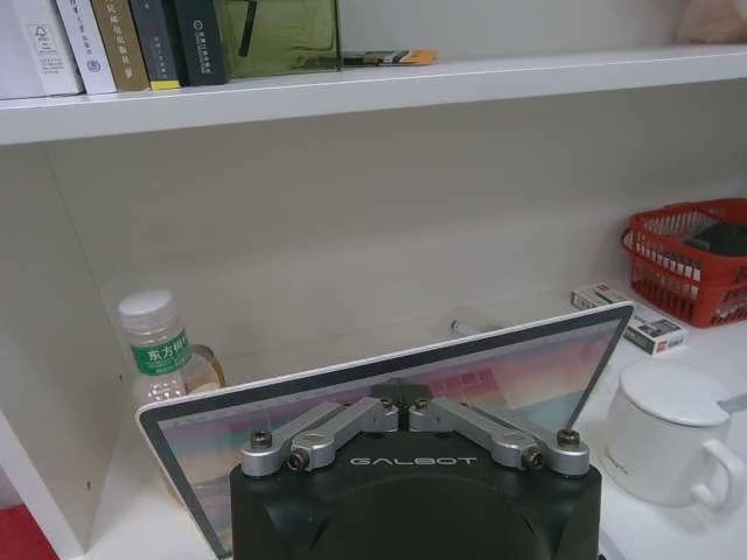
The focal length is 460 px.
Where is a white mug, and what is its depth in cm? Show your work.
Location: (668, 433)
Edges: (669, 504), (688, 367)
Span in pixels = √((688 - 669)² + (504 - 367)²) = 138 px
Physical span ≈ 11.9 cm
Depth = focal length · physical span / span in pixels = 460 · 11.9 / 138 = 39.7 cm
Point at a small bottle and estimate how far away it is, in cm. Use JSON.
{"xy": [155, 343], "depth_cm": 34.4}
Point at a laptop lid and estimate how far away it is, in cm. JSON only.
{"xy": [350, 390], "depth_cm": 25.7}
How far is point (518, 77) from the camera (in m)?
0.306
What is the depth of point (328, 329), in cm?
64.0
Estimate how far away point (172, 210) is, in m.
0.511
